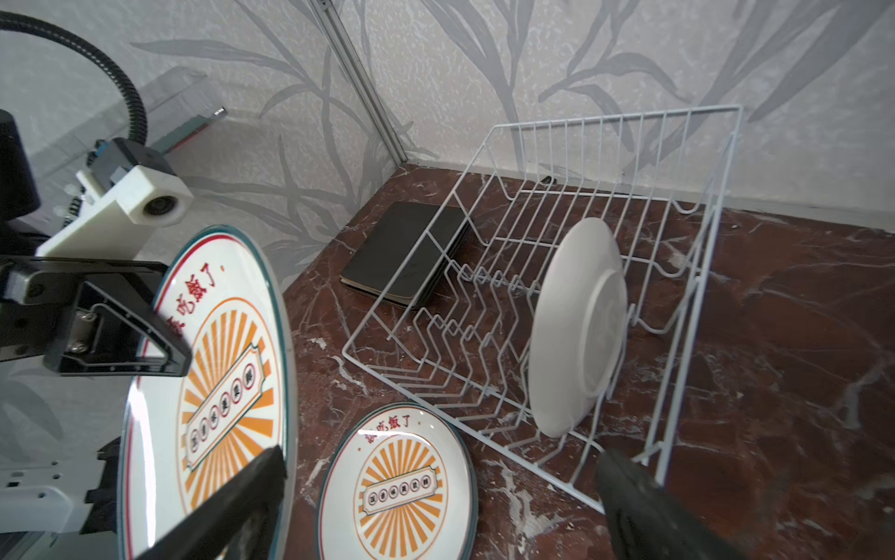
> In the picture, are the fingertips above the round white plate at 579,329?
no
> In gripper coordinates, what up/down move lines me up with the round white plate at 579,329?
down by 0.061 m
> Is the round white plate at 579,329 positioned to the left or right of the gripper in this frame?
right
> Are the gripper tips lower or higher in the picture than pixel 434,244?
lower
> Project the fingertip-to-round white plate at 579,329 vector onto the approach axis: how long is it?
about 0.151 m
